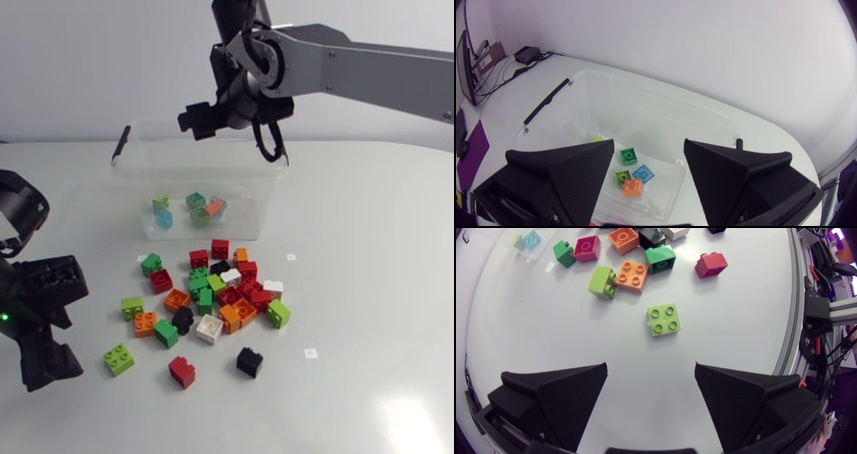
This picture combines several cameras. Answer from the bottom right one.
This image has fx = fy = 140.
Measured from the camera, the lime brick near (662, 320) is 15.3 cm away.
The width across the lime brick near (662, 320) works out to 3.3 cm.
